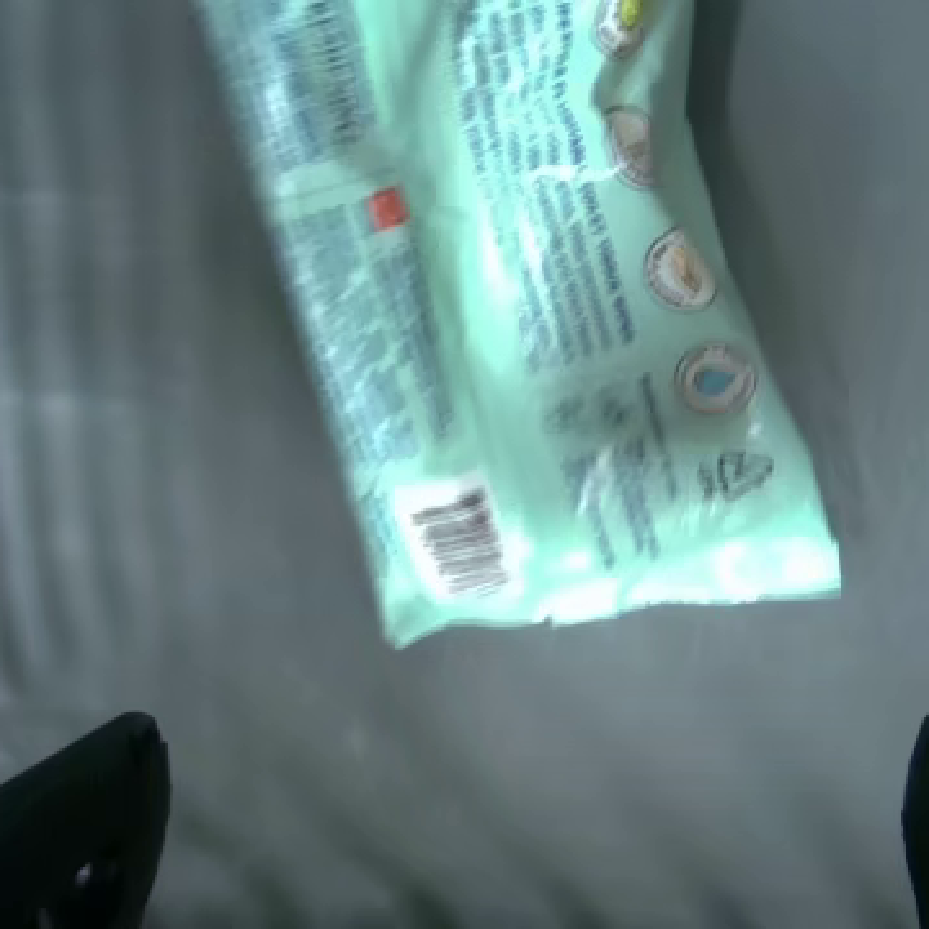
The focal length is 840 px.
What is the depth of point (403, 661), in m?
0.176
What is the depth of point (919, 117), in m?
0.142
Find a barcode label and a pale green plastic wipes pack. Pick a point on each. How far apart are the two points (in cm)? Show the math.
Barcode label: at (447, 512), depth: about 14.4 cm
Pale green plastic wipes pack: at (561, 424), depth: about 13.7 cm
Difference in the image plane: about 2.4 cm
Depth difference = 14.4 - 13.7 = 0.7 cm
Total distance = sqrt(difference in the image plane^2 + depth difference^2) = sqrt(2.4^2 + 0.7^2) = 2.5 cm
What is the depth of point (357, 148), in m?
0.129
